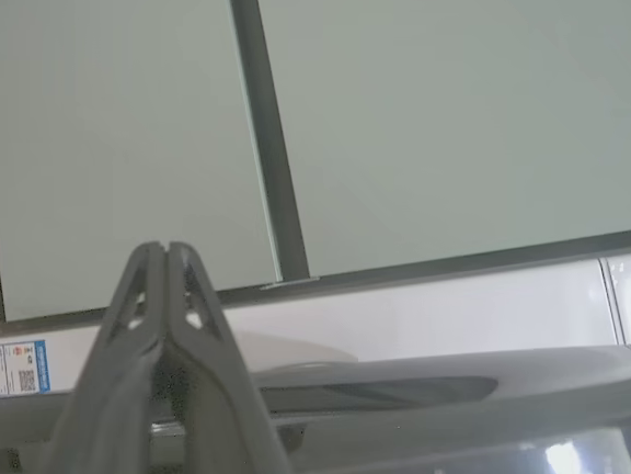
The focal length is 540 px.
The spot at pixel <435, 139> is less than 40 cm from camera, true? No
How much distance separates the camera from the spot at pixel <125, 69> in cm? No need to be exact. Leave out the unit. 58
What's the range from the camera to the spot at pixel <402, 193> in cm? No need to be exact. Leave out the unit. 51
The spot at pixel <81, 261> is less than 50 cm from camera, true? No
